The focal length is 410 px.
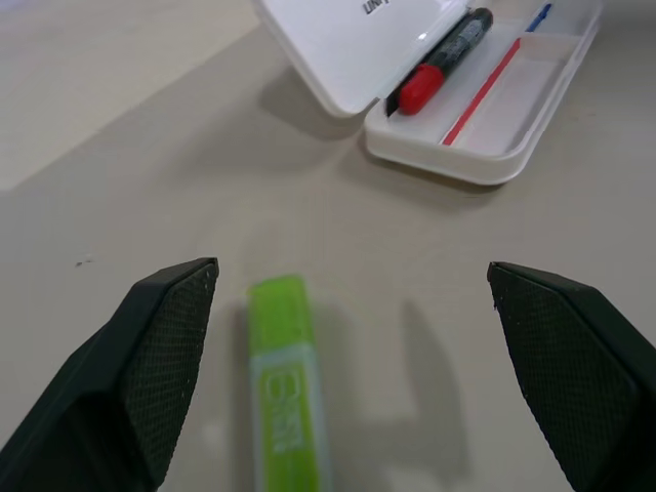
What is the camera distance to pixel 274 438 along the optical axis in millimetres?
131

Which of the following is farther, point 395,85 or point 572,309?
point 395,85

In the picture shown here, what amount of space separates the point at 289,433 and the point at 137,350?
8.4cm

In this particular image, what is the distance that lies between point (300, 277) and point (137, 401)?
112 mm

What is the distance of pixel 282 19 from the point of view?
19.9 cm

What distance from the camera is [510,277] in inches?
3.68

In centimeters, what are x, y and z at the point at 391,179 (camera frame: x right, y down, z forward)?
(3.4, -3.7, 21.9)

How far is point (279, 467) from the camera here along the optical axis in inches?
4.92

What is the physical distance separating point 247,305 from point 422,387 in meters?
0.084

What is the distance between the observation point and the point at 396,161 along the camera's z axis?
220 mm

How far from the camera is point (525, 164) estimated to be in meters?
0.194

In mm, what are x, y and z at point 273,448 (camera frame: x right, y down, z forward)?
(-18, 65, 129)

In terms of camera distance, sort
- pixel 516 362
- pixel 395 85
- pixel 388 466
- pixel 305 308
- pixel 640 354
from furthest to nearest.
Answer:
pixel 395 85, pixel 305 308, pixel 388 466, pixel 516 362, pixel 640 354

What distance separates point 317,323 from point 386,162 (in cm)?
10.5

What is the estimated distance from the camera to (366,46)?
220 mm

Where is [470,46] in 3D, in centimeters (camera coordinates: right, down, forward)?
(9.2, -13.0, 25.8)

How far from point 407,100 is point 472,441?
18.0cm

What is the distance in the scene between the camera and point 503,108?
235 mm

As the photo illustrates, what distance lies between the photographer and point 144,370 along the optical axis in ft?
0.207

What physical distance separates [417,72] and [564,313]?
0.668 feet

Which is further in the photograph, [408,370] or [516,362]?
[408,370]

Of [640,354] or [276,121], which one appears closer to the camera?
[640,354]

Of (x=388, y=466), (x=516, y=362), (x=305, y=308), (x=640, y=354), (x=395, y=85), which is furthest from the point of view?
(x=395, y=85)
